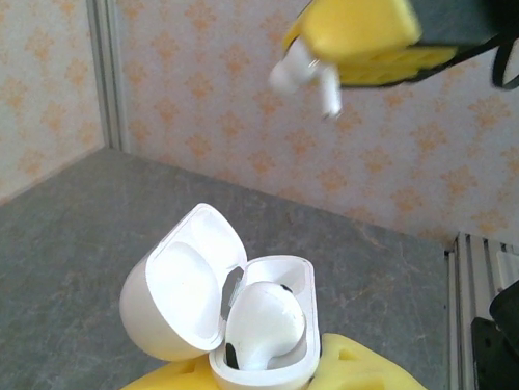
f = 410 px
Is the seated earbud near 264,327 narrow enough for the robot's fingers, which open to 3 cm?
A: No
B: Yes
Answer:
B
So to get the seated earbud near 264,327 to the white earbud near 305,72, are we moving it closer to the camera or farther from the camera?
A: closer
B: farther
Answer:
B
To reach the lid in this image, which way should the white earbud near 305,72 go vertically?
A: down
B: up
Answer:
A
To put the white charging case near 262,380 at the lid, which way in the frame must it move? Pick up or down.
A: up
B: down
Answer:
A
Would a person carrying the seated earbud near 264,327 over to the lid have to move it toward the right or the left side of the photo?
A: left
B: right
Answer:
A
